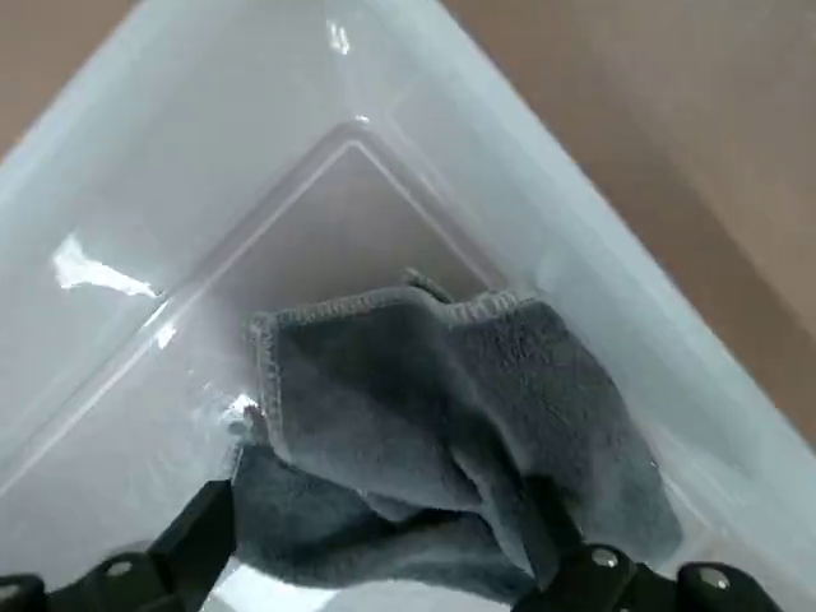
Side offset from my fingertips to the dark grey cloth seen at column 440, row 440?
Right 18 mm
